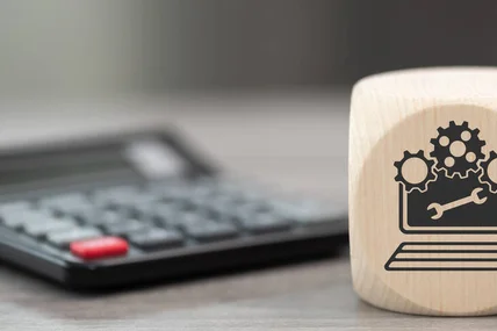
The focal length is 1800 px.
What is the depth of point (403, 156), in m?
0.361
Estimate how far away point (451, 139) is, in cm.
35.9
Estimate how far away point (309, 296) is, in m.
0.380
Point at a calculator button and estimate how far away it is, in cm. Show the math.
Location: (99, 247)
Endpoints: (70, 250), (127, 245)
Span in pixels = √((127 − 70)² + (250 − 245)²) = 57 px
True span ≈ 1.2 cm
Depth = focal length × true span / span in pixels = 1800 × 1.2 / 57 = 37.9 cm
